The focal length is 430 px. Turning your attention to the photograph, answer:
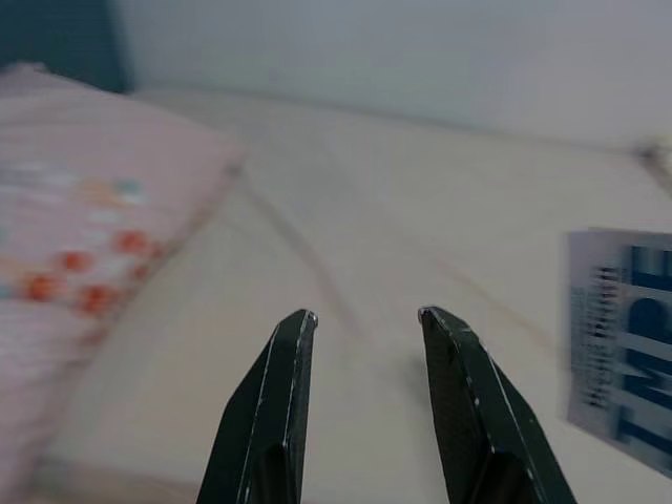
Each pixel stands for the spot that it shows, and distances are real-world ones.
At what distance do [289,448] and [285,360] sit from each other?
0.020 m

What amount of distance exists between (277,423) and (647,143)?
122.7 cm

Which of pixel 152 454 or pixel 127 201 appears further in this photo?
pixel 127 201

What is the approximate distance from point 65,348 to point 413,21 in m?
0.869

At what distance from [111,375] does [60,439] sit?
2.86 inches

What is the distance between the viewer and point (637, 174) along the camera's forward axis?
0.971 m

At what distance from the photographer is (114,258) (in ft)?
1.675

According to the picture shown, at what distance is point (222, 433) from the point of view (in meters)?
0.072

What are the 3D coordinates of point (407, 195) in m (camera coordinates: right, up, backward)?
(0.122, 0.104, -0.797)

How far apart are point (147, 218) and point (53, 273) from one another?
5.93 inches

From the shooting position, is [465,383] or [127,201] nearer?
[465,383]

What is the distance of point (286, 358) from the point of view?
0.281ft

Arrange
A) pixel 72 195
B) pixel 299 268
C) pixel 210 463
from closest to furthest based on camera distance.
pixel 210 463
pixel 72 195
pixel 299 268

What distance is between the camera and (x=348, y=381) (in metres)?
0.488

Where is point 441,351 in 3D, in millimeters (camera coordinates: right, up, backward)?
(22, -21, -93)

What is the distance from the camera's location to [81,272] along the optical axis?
469 millimetres

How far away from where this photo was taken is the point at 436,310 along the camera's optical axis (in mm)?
103

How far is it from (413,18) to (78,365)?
2.868ft

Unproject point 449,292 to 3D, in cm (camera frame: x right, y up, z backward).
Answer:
(15.5, -5.7, -61.7)

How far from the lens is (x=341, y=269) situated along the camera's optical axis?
631 mm

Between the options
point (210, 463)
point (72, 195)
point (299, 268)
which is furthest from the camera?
point (299, 268)

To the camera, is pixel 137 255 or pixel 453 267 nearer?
pixel 137 255

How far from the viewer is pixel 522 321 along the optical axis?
589 mm
